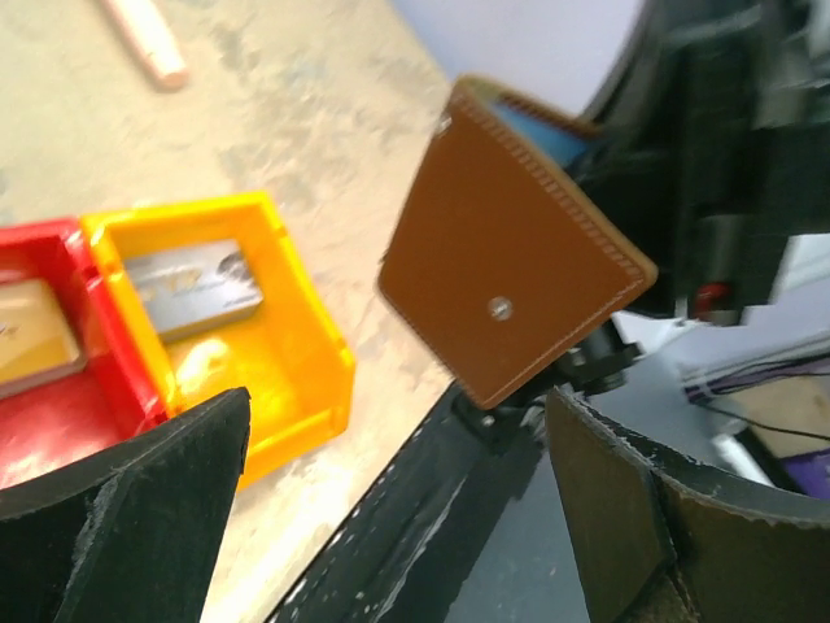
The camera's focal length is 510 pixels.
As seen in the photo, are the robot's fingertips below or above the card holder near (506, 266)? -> In the photo, the robot's fingertips are below the card holder near (506, 266).
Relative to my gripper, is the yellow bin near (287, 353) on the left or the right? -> Hmm, left.
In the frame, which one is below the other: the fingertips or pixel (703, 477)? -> Pixel (703, 477) appears below the fingertips in the frame.
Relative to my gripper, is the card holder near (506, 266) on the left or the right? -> Hmm, right.
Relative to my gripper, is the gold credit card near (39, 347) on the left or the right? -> Hmm, left.
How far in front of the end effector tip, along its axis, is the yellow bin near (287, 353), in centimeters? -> 15.5 cm ahead.
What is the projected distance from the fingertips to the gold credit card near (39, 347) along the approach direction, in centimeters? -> I'd say 9.6 cm.
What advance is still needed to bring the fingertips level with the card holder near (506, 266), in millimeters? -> 41 mm ahead.
